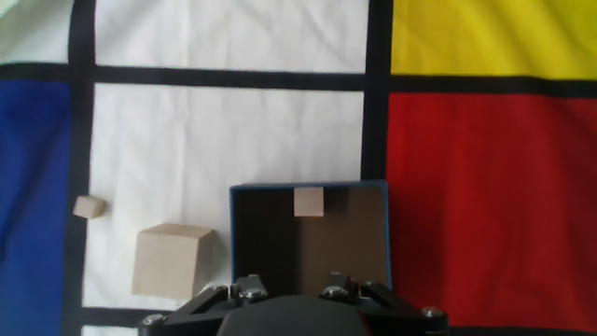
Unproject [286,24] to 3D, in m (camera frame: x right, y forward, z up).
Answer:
(-0.016, 0.458, 0.151)

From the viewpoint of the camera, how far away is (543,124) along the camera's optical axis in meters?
0.445

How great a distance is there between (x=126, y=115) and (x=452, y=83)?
35.5 cm

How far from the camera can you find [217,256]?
45.7 cm

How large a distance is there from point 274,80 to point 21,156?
0.943 ft

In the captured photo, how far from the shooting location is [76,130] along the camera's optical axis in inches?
18.30

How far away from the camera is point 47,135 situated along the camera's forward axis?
462 mm

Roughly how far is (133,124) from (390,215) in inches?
11.64

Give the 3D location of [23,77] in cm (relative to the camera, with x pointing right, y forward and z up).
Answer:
(-30.2, 46.0, 9.4)

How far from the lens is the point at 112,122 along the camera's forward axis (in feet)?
1.523

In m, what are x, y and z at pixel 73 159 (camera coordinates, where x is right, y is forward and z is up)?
(-0.250, 0.464, 0.006)

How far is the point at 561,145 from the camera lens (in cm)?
44.4

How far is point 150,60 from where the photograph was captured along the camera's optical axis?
0.464 metres

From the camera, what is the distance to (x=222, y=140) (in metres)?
0.460

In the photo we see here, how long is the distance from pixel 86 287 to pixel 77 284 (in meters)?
0.010

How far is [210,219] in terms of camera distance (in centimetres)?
45.8

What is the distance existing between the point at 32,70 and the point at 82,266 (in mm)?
220

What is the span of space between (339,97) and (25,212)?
1.196 ft
